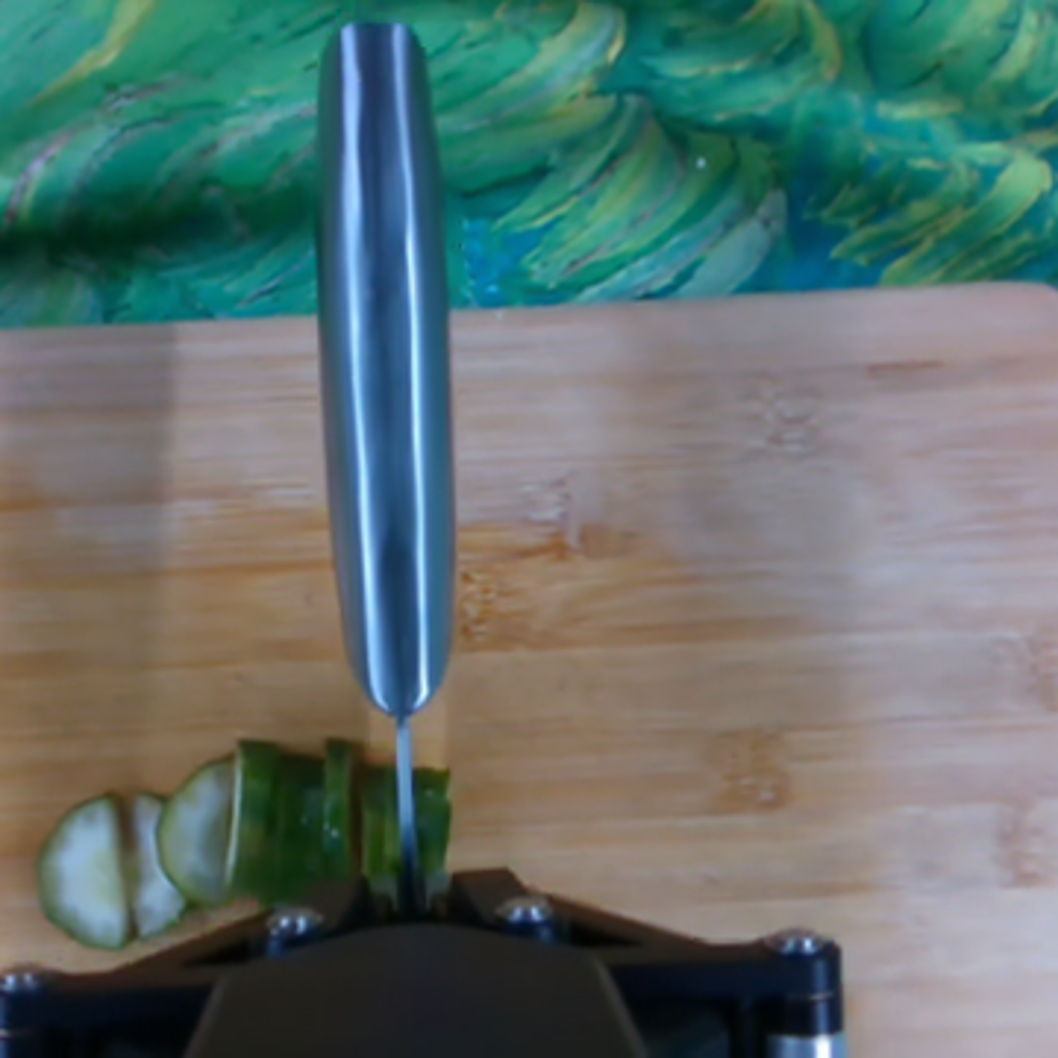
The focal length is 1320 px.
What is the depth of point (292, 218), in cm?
30.7
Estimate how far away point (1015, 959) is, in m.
0.30
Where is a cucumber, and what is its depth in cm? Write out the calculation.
Position in the image: (80, 856)
Endpoints: (77, 805), (87, 945)
Size in the image = sqrt((87 - 77)^2 + (945 - 805)^2) = 140 px
Real size: about 3.1 cm
Depth = focal length * real size / size in the image = 1320 * 3.1 / 140 = 29.2 cm
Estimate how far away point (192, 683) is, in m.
0.30
